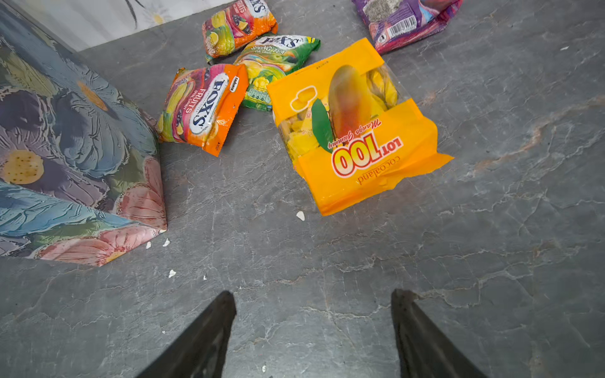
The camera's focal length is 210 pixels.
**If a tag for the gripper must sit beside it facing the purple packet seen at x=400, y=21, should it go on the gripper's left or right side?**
right

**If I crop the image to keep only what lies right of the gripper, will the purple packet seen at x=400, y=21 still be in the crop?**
yes

